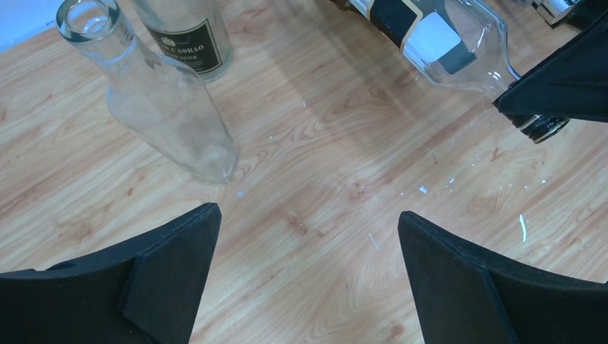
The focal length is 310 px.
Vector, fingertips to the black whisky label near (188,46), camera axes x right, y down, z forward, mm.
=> (-131, -159, 185)
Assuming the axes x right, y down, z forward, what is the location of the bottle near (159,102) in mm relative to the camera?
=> (-99, -48, 204)
